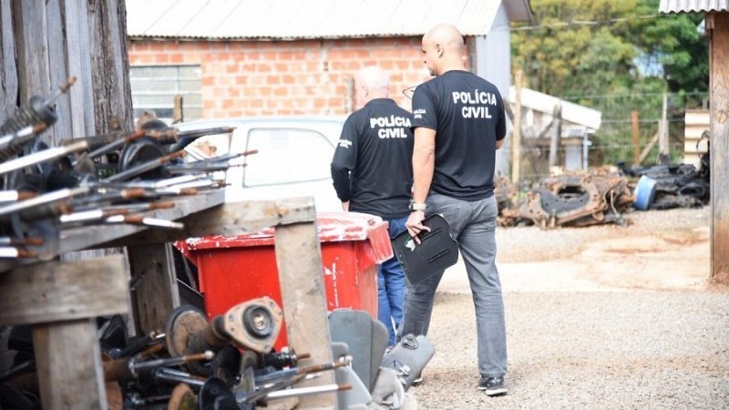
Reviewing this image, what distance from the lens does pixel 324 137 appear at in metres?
17.9

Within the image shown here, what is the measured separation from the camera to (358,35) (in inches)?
1299

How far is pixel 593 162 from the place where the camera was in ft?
196

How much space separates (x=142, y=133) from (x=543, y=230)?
25052mm

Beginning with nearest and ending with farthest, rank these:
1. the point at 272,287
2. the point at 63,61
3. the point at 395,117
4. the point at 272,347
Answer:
the point at 272,347 → the point at 63,61 → the point at 272,287 → the point at 395,117

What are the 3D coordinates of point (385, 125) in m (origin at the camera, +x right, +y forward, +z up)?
(0.14, 13.76, 0.54)

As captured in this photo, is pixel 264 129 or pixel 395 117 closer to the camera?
pixel 395 117

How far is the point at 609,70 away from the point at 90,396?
66.2 m

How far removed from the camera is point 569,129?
5804cm

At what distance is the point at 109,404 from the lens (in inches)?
270

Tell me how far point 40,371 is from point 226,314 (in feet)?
3.61

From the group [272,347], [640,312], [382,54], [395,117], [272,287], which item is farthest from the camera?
[382,54]

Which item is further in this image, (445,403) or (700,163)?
(700,163)

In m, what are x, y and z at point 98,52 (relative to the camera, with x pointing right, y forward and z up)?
(-1.27, 9.80, 0.73)

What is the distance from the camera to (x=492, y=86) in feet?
40.6

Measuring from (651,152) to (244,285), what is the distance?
4853 cm

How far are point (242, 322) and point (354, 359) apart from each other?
188 cm

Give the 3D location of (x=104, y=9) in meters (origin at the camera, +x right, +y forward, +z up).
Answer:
(-1.25, 9.86, 0.94)

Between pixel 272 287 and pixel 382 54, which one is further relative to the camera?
pixel 382 54

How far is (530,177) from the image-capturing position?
43924 millimetres

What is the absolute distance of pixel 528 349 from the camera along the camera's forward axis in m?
15.0

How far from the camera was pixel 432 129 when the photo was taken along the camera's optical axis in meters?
12.0

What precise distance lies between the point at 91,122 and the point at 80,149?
3721 millimetres
